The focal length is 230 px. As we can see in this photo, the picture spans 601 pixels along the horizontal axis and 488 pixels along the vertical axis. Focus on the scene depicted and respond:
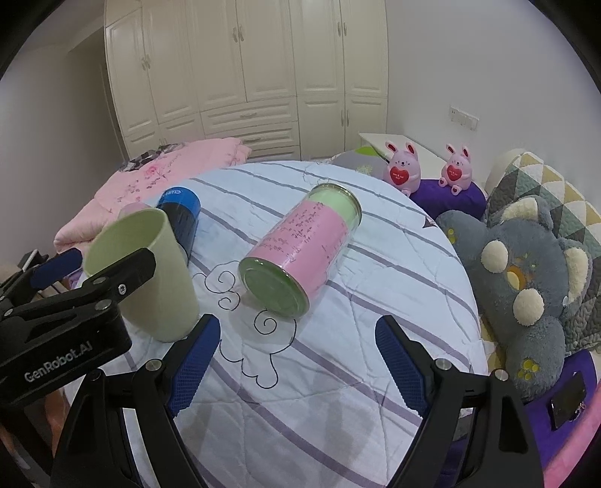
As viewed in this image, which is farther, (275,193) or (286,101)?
(286,101)

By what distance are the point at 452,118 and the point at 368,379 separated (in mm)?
1448

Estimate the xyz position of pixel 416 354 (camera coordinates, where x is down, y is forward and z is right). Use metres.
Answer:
(0.040, 0.079, 0.049)

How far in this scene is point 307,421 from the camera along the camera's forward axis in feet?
0.439

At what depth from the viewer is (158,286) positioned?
14.0 cm

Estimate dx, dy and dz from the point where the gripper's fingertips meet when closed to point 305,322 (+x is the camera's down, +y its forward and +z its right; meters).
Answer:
(0.020, 0.067, 0.007)

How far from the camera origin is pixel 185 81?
1.306m

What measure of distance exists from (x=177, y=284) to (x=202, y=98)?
1.955 meters

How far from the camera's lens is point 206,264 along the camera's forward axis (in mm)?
258

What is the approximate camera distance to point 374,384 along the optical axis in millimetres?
149

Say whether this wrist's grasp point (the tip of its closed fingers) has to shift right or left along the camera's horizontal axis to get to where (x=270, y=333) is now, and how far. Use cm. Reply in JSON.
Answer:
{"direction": "left", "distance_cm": 2.3}

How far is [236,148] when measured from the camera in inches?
49.88

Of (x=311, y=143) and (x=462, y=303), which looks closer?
(x=462, y=303)

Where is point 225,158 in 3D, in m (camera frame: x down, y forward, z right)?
(-0.521, 1.099, -0.370)

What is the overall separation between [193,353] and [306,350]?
0.374 ft

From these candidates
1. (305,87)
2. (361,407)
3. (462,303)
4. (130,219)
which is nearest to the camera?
(361,407)

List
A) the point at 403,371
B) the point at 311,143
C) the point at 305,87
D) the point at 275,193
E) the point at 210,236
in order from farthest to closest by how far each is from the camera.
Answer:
the point at 311,143 → the point at 305,87 → the point at 275,193 → the point at 210,236 → the point at 403,371

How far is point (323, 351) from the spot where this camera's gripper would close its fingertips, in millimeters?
63

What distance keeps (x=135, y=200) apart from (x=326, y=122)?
1.606 m

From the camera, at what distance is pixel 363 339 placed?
17.8cm

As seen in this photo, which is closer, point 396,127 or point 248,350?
point 248,350

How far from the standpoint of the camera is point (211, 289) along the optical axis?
9.04 inches

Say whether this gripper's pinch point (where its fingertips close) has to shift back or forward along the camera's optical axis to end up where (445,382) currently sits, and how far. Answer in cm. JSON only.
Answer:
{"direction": "back", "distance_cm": 6.9}

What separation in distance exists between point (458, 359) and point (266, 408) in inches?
6.51

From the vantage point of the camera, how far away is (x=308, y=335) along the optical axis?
18.6cm

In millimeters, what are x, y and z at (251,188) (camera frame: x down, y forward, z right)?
(-120, 385, -76)

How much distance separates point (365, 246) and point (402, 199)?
139 mm
